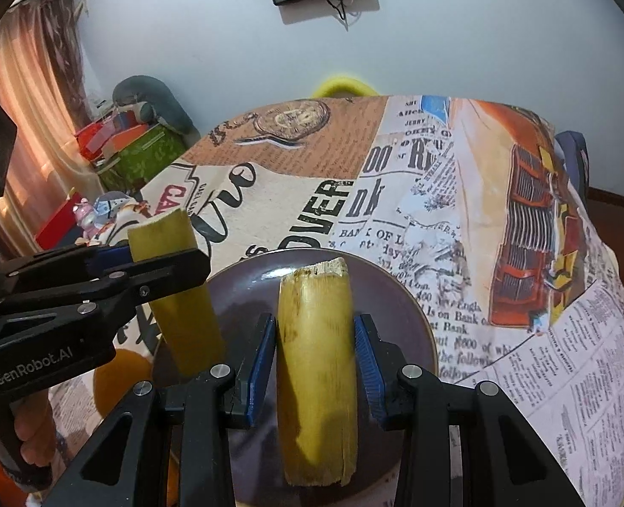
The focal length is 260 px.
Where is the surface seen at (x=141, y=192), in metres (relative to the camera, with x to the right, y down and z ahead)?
(-0.265, -0.096, 0.341)

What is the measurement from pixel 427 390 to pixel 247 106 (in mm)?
1403

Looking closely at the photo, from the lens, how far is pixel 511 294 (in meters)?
0.154

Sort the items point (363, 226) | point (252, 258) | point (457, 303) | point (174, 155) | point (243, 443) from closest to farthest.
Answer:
point (243, 443) → point (457, 303) → point (252, 258) → point (363, 226) → point (174, 155)

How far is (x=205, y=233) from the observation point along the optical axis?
283 mm

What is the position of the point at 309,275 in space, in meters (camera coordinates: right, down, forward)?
(-0.001, 0.009, 0.106)

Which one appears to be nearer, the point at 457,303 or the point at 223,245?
the point at 457,303

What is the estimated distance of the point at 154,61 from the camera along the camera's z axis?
3.283 ft

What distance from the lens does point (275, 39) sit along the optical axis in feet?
2.859

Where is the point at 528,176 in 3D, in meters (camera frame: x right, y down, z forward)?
(0.239, -0.087, 0.208)

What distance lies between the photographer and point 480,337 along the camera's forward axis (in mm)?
143

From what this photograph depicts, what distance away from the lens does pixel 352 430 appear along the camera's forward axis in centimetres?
8.6

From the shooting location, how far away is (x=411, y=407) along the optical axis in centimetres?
6.1

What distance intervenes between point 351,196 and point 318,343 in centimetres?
21.3

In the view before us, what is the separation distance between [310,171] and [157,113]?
4.487 ft

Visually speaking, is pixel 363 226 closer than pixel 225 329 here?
No

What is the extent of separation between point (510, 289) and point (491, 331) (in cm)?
4.1

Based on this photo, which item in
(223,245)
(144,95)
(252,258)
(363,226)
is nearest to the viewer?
(252,258)

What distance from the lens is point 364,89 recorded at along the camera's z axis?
0.952 meters

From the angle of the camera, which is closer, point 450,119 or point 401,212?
point 401,212

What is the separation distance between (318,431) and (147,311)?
0.726 feet

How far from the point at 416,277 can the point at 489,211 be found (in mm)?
103

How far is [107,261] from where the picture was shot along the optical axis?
114 millimetres
